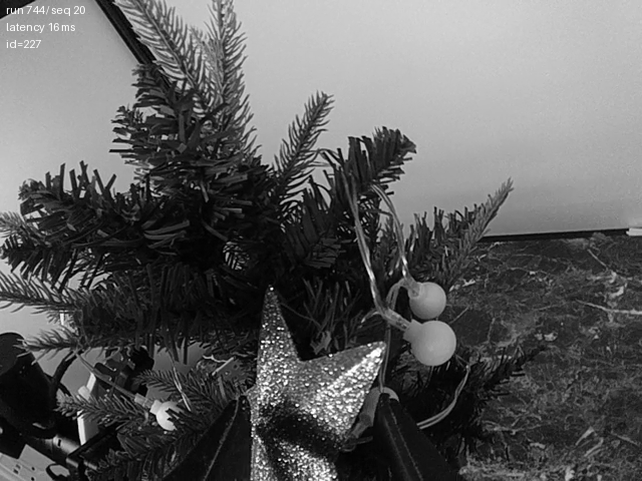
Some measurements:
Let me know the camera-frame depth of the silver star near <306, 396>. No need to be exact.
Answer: Approx. 9 centimetres.
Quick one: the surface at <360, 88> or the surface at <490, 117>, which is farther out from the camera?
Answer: The surface at <360, 88>.
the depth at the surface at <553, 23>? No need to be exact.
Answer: Approx. 27 centimetres.
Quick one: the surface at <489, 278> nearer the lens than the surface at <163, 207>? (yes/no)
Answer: No.
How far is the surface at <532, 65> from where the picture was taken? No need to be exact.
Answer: Approx. 32 centimetres.
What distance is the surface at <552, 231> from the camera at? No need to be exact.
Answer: Approx. 45 centimetres.
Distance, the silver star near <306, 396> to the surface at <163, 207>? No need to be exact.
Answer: Approx. 8 centimetres.
